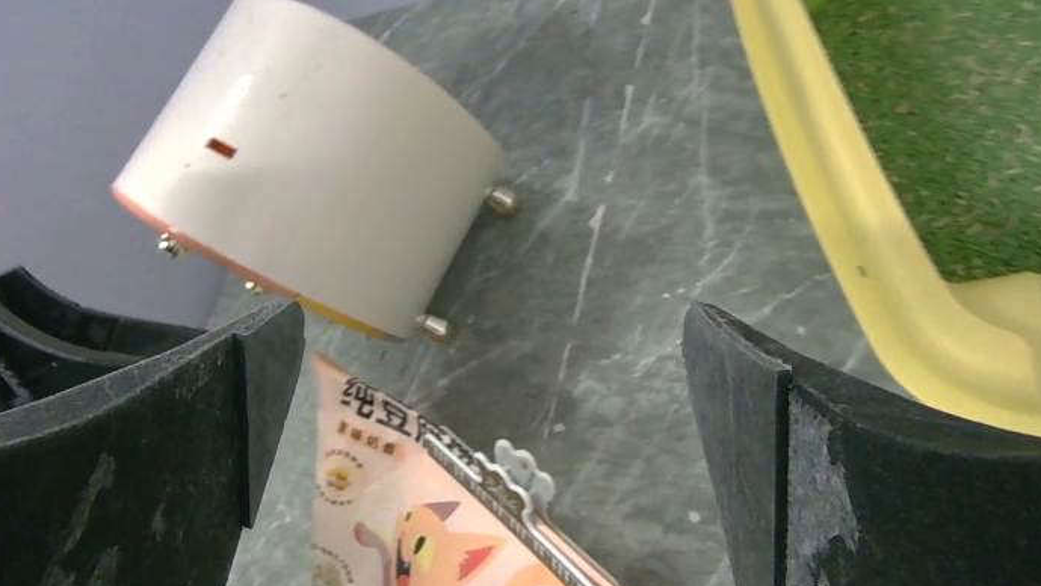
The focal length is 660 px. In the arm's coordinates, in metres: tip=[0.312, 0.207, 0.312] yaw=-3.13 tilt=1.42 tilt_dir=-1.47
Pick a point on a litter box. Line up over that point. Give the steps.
Litter box: pixel (1014, 348)
Where the gripper would land: (799, 495)
Gap right in the picture ≈ 0.112 m
Gap up in the picture ≈ 0.033 m
Picture right, in the arm's axes = (cos(yaw), sin(yaw)) = (cos(-3.13), sin(-3.13)) = (-1.000, -0.012)
Picture up, in the arm's axes = (-sin(yaw), cos(yaw)) = (0.012, -1.000)
Move = gap right × picture right + gap up × picture up = 0.112 × (-1.000, -0.012) + 0.033 × (0.012, -1.000) = (-0.112, -0.034) m
Target = tip + move = (0.312, 0.207) + (-0.112, -0.034) = (0.200, 0.173) m
Distance to move = √((-0.112)² + (-0.034)²) = 0.117 m
Already lined up (within 0.02 m)? 0.117 ≥ 0.02, so no
